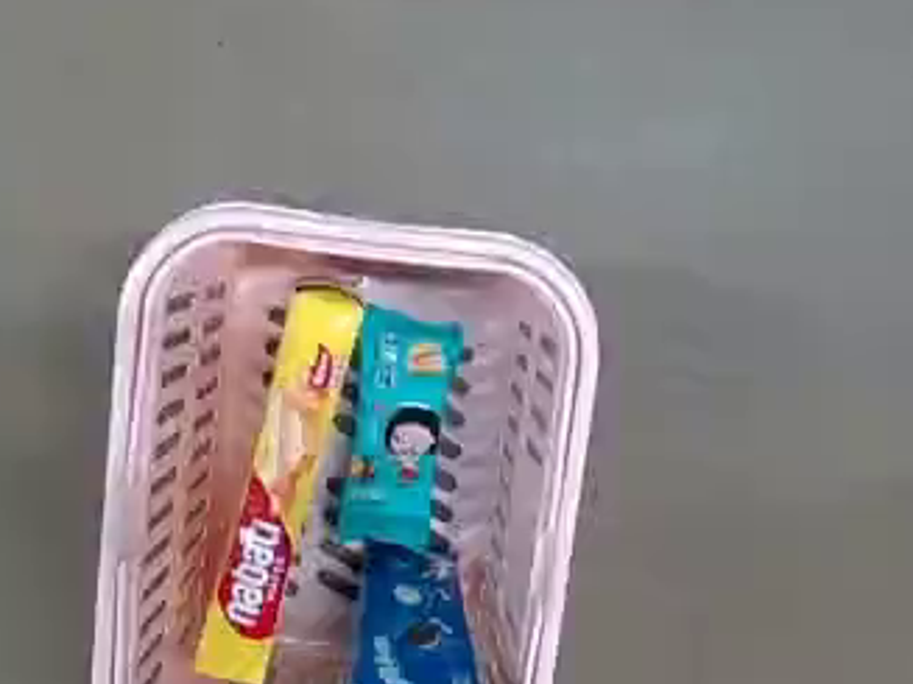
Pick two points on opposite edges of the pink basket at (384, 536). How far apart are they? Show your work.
Physical size ≈ 19.7 cm
Endpoints: (107, 503), (567, 559)
Size in the image = sqrt((567 - 107)^2 + (559 - 503)^2) = 463 px
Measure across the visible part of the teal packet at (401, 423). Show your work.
Physical size ≈ 12.2 cm
Endpoints: (387, 540), (414, 318)
Size in the image = sqrt((414 - 387)^2 + (540 - 318)^2) = 224 px
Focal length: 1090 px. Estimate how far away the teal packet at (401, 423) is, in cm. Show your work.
Distance from the camera = focal length * physical size / size in the image = 1090 * 12.2 / 224 = 59.4 cm
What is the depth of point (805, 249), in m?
0.60
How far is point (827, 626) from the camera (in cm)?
63.4
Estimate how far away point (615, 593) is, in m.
0.63
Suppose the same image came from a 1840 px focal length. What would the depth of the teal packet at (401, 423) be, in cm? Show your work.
Distance from the camera = focal length * physical size / size in the image = 1840 * 12.2 / 224 = 100.2 cm
